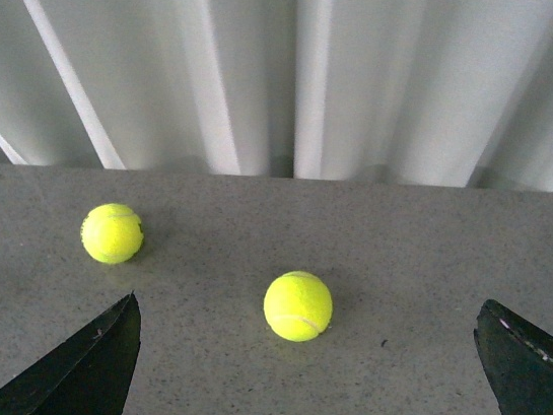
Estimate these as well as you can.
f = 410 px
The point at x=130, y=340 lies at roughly 3.7 inches from the camera.
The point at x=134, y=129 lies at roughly 21.1 inches from the camera.
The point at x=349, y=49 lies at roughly 16.2 inches from the camera.
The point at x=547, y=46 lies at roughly 16.6 inches from the camera.
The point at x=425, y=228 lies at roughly 20.2 inches from the camera.
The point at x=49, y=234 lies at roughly 20.0 inches from the camera.
